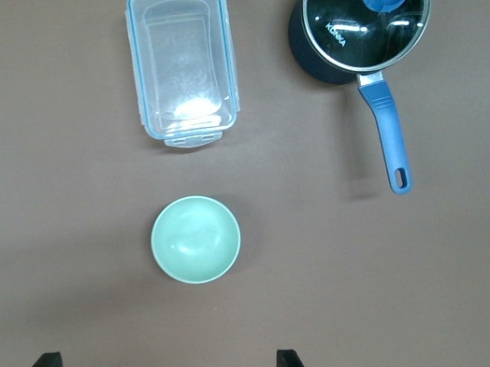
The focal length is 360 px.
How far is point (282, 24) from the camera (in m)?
0.553
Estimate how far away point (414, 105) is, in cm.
57.2
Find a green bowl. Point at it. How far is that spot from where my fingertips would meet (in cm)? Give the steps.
Where the fingertips would meet: pixel (170, 357), depth ≈ 16.4 cm
Green bowl: pixel (196, 237), depth ≈ 59.0 cm
Forward = object depth - fingertip depth = 59.0 - 16.4 = 42.6 cm
Right of the fingertips ≈ 1.5 cm
Down from the fingertips ≈ -4.0 cm
Straight-line distance = √(forward² + right² + down²) = √(42.6² + 1.5² + (-4.0)²) = 42.8 cm
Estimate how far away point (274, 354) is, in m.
0.623
